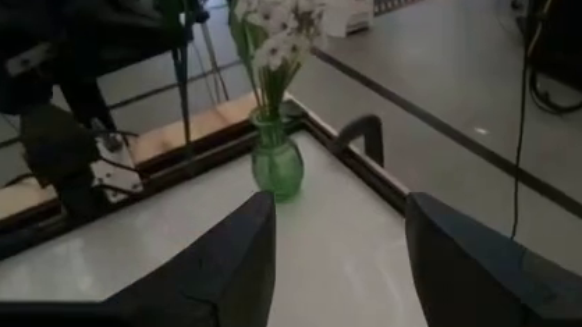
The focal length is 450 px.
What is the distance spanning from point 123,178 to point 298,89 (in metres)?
2.049

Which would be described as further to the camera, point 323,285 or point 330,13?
point 330,13

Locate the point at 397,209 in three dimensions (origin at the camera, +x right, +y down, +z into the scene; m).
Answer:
(0.143, 0.061, 0.607)

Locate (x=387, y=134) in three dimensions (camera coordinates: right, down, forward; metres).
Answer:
(0.475, -0.145, 2.207)

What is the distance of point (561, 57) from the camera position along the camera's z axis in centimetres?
227.3

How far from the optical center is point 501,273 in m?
0.066

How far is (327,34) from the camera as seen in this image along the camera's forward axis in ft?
10.529

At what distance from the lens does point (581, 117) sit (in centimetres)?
210.9

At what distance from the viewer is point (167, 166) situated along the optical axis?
74.0cm

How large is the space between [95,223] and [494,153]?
178.8 centimetres

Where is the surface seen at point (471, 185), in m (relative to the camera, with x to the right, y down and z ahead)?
(0.745, 0.091, 1.860)

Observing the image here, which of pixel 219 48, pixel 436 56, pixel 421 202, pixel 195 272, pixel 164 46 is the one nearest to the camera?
pixel 195 272

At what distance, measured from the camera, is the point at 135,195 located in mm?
691

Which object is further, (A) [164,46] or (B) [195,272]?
(A) [164,46]

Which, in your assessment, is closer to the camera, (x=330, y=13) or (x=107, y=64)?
(x=107, y=64)

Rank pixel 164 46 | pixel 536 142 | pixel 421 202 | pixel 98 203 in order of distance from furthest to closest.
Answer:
pixel 536 142
pixel 98 203
pixel 164 46
pixel 421 202

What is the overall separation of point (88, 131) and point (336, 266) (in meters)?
0.371

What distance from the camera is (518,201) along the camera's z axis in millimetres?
1767

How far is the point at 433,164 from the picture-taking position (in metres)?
1.990

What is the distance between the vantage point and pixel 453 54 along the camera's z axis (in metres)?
2.749

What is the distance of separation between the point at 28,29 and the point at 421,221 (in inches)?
11.58

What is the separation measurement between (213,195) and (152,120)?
201.9cm

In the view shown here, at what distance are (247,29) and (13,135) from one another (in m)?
2.634
